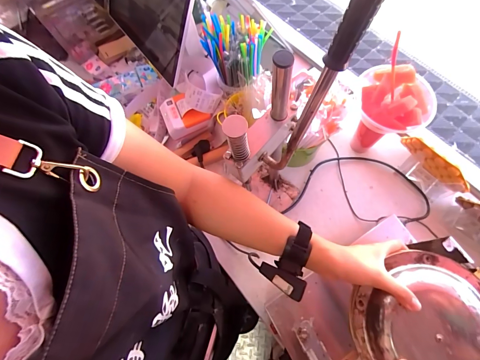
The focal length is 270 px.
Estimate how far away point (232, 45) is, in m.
0.59
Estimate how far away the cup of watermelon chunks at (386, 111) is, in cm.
63.4
